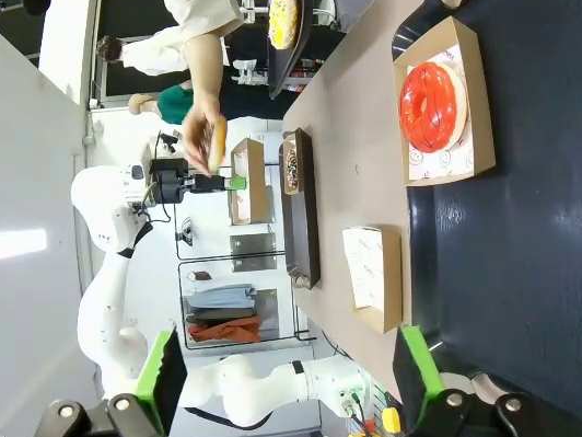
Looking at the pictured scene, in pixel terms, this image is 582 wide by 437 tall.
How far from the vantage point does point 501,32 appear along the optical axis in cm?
28.2

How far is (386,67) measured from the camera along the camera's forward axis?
504mm

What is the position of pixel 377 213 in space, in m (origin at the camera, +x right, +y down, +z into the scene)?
(0.129, -0.008, 0.582)

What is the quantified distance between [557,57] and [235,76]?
9.494 ft

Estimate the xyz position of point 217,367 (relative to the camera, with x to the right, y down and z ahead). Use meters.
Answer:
(-0.197, 0.399, 1.003)

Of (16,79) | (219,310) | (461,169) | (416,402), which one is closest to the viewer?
(416,402)

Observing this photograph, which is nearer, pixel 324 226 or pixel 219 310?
pixel 324 226

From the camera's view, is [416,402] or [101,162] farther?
[101,162]

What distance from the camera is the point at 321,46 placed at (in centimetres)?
255.2

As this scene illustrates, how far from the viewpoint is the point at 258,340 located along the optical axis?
161.84 inches

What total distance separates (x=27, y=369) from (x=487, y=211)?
126.34 inches

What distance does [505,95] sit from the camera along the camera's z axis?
29.1 cm

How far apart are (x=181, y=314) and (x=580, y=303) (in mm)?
4324

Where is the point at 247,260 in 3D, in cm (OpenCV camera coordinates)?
(-47.8, 45.9, 436.0)

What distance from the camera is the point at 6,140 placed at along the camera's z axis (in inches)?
93.38

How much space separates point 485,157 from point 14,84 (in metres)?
3.30

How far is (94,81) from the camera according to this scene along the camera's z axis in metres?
4.26

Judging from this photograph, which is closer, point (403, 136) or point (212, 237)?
point (403, 136)

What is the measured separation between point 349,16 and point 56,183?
9.845 ft

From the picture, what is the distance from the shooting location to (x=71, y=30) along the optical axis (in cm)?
355.0

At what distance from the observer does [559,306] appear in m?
0.25

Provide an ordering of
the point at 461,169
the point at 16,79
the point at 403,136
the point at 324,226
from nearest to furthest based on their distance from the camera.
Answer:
the point at 461,169 → the point at 403,136 → the point at 324,226 → the point at 16,79

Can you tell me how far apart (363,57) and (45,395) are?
337.1 cm
